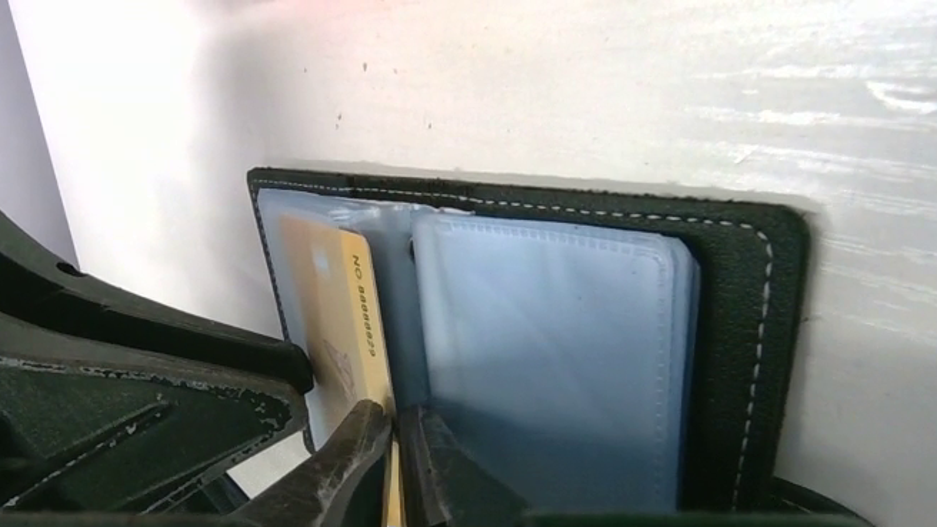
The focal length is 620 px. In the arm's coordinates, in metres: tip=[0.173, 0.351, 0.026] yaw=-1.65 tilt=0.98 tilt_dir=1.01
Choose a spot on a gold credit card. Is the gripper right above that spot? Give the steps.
Gold credit card: pixel (327, 250)
Going straight down, the gripper lands at: (394, 415)
Error right in the picture ≈ -0.031 m
Error up in the picture ≈ 0.033 m
Picture right, in the arm's axes = (cos(yaw), sin(yaw)) = (cos(-1.65), sin(-1.65)) = (-0.079, -0.997)
Picture up, in the arm's axes = (-sin(yaw), cos(yaw)) = (0.997, -0.079)
Move = error right · picture right + error up · picture up = -0.031 · (-0.079, -0.997) + 0.033 · (0.997, -0.079) = (0.035, 0.028) m
New position = tip + move = (0.173, 0.351) + (0.035, 0.028) = (0.208, 0.379) m
Length of the move = √(0.035² + 0.028²) = 0.045 m
Lined up (within 0.02 m)? 0.045 ≥ 0.02, so no
